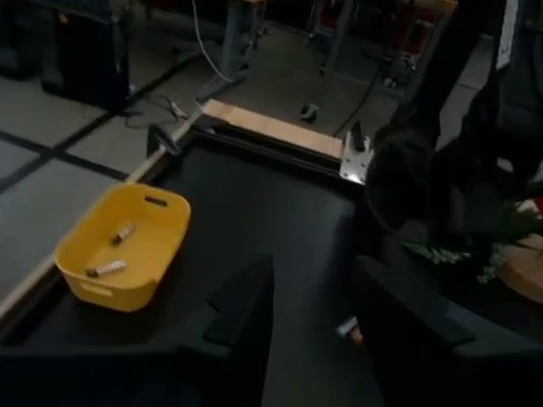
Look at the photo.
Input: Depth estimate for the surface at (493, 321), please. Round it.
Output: approximately 50 centimeters
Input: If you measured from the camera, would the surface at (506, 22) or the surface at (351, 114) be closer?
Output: the surface at (506, 22)
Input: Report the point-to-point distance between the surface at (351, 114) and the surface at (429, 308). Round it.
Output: approximately 307 centimeters
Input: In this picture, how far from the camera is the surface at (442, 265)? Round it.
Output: approximately 57 centimeters
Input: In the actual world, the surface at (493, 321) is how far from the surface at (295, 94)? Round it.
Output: approximately 278 centimeters
